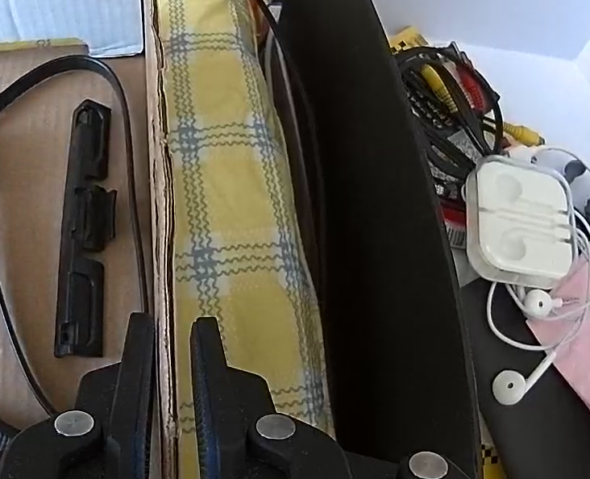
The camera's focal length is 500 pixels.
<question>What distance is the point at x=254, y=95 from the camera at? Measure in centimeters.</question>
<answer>18.9 centimeters</answer>
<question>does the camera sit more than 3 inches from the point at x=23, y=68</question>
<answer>Yes</answer>
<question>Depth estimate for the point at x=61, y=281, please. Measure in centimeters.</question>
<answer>13.7 centimeters</answer>
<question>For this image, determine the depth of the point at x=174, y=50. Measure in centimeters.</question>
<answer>18.7 centimeters</answer>
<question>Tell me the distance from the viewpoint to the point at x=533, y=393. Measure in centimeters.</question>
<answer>21.7 centimeters</answer>
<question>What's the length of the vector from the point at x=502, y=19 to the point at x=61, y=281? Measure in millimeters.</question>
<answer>342 millimeters</answer>
